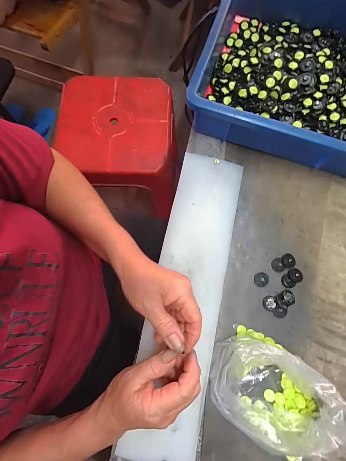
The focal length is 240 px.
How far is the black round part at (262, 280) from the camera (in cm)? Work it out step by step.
Edges: (261, 272), (261, 287)
Real size: about 2.2 cm
Size in pixels = 287 - 272 = 15 px
Depth = focal length * real size / size in pixels = 240 * 2.2 / 15 = 35.2 cm
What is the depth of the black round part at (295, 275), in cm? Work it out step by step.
Edges: (292, 268), (299, 282)
Real size: about 2.3 cm
Size in pixels = sqrt((299 - 292)^2 + (282 - 268)^2) = 16 px
Depth = focal length * real size / size in pixels = 240 * 2.3 / 16 = 34.5 cm
